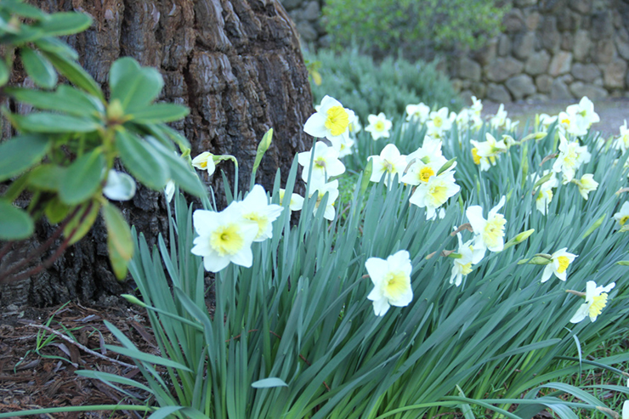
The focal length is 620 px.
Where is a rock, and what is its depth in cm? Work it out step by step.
Location: (503, 69)
Edge pixels: (485, 74), (523, 64)
Size in the image = sqrt((523 - 485)^2 + (74 - 64)^2) = 39 px
Real size ≈ 25.5 cm
Depth = focal length * real size / size in the image = 620 * 25.5 / 39 = 405.4 cm
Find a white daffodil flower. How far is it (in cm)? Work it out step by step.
Location: (223, 238)
Edge pixels: (192, 219), (252, 254)
Size in the image = sqrt((252 - 192)^2 + (254 - 219)^2) = 69 px
Real size ≈ 8.8 cm
Depth = focal length * real size / size in the image = 620 * 8.8 / 69 = 79.1 cm
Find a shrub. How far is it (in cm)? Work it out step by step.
Location: (381, 82)
Edge pixels: (306, 57), (457, 96)
Size in the image = sqrt((457 - 306)^2 + (96 - 57)^2) = 156 px
Real size ≈ 67.0 cm
Depth = focal length * real size / size in the image = 620 * 67.0 / 156 = 266.3 cm
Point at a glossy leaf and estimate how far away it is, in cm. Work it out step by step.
Location: (59, 100)
Edge pixels: (6, 91), (104, 107)
Size in the image = sqrt((104 - 6)^2 + (107 - 91)^2) = 99 px
Real size ≈ 10.5 cm
Depth = focal length * real size / size in the image = 620 * 10.5 / 99 = 65.8 cm
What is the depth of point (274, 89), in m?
1.20
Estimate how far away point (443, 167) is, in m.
0.89
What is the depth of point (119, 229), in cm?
66.1
